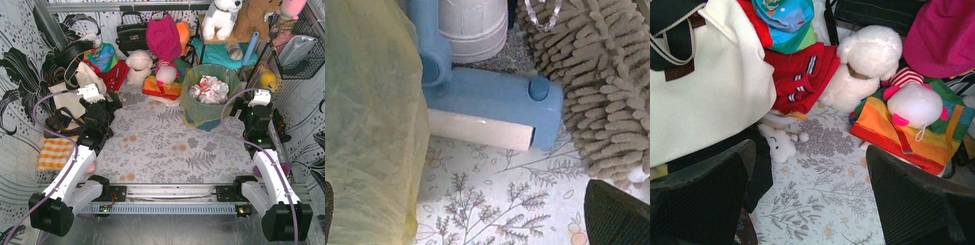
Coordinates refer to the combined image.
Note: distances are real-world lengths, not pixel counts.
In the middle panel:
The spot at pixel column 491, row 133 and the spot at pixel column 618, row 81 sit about 0.109 m from each other.
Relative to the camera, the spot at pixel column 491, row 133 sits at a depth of 0.360 m.
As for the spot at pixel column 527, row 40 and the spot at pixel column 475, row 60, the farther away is the spot at pixel column 527, row 40.
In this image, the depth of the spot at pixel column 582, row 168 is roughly 0.377 m.
